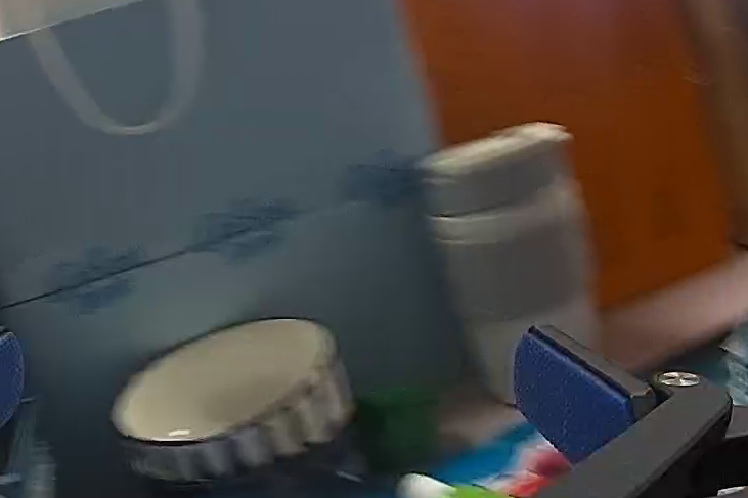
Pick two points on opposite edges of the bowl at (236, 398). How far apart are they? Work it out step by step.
Actual span ≈ 10.8 cm
Edges: (121, 443), (344, 367)
Span in the image = sqrt((344 - 121)^2 + (443 - 367)^2) = 236 px
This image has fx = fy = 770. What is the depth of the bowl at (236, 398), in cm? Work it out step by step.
Distance = focal length * actual span / span in the image = 770 * 10.8 / 236 = 35.2 cm
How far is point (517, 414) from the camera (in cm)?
37.8
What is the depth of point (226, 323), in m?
0.41
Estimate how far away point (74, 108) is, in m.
0.40
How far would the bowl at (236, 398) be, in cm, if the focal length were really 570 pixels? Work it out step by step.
Distance = focal length * actual span / span in the image = 570 * 10.8 / 236 = 26.1 cm
